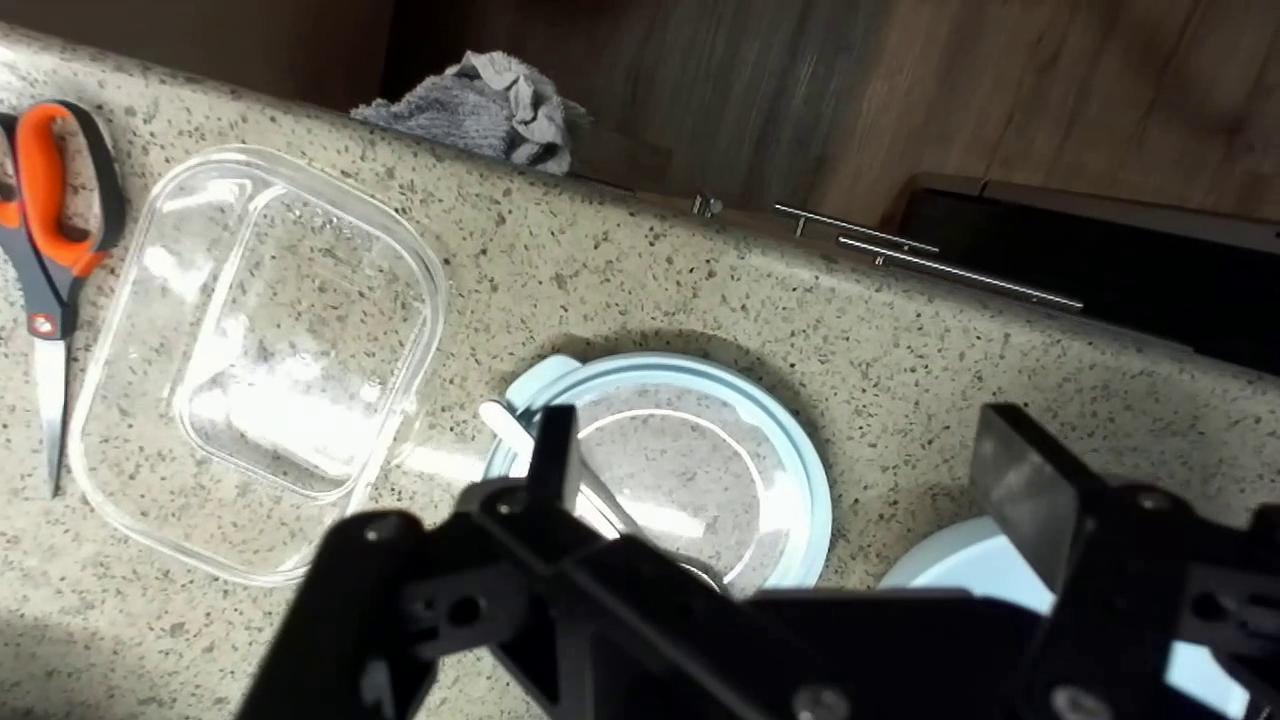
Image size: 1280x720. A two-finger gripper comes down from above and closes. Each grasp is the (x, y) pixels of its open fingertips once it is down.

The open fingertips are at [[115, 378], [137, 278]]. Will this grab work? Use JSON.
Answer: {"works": false, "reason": "finger_hits_object"}

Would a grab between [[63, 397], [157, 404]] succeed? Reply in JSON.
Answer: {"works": true}

